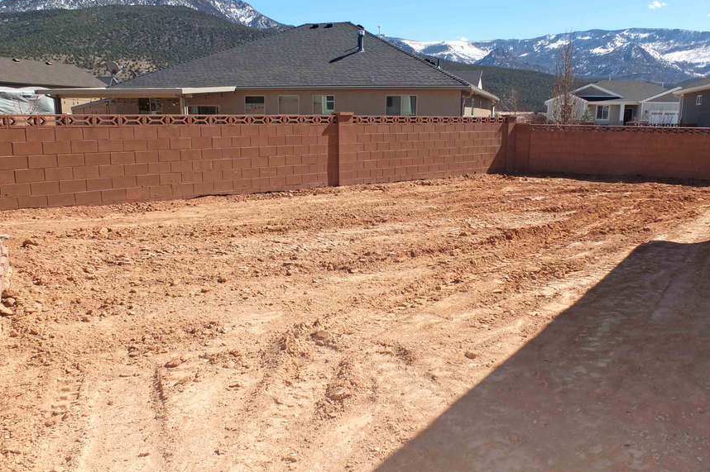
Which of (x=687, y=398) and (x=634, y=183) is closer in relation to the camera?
(x=687, y=398)

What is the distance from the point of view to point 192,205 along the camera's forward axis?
10663 millimetres

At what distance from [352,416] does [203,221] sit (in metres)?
6.20

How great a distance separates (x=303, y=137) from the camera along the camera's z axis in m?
12.7

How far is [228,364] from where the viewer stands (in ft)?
15.1

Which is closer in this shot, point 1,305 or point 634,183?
point 1,305

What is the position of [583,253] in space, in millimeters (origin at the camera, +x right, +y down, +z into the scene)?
(3355, 253, 7998)

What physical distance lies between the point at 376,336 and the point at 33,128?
7.48m

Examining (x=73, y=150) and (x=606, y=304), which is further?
(x=73, y=150)

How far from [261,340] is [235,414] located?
1.17 metres

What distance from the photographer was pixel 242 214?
10.0m

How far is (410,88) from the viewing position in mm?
22493

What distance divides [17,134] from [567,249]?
9.07 m

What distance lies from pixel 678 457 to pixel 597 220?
7619 mm

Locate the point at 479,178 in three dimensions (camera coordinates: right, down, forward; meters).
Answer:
(3.60, -1.68, 15.77)

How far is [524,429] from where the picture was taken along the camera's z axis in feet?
12.1

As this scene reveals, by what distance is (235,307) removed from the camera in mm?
5799

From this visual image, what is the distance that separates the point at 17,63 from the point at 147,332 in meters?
40.0

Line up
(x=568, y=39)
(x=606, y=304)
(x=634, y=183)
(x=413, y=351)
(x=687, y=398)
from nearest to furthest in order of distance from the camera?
(x=687, y=398) < (x=413, y=351) < (x=606, y=304) < (x=634, y=183) < (x=568, y=39)

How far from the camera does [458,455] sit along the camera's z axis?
11.3 feet

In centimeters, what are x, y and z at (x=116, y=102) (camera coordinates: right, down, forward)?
(-1053, -592, 2423)

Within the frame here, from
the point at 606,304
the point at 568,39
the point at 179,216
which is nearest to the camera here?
the point at 606,304

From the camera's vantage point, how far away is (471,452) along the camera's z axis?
3.46 meters
